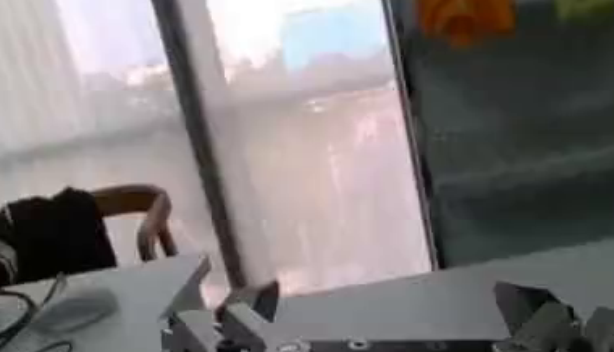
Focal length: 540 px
[request] The spot at pixel column 26, row 349 vs the spot at pixel column 293, row 23, which is nearer the lens?
[reply] the spot at pixel column 26, row 349
[request] What's the 3D distance the spot at pixel column 396, row 249 to the spot at pixel column 44, row 4? No need to be exact. Spell it out.
[reply] one hundred forty-two centimetres
[request] The spot at pixel column 172, row 157 and the spot at pixel column 432, row 76: which is further from the camera?
[reply] the spot at pixel column 172, row 157
[request] What's the 3D distance the spot at pixel column 432, row 76 to the spot at pixel column 26, row 349? No need to be exact. Spell it out.
[reply] one hundred twelve centimetres
[request] So how far away from us is the spot at pixel column 44, row 4 in this picture? No need to be exact. Spell it out.
[reply] one hundred eighty-two centimetres
[request] Quick check: how far is the spot at pixel column 172, row 157 from the spot at pixel column 372, row 86? No need to be exact. Spell it out.
[reply] seventy-four centimetres
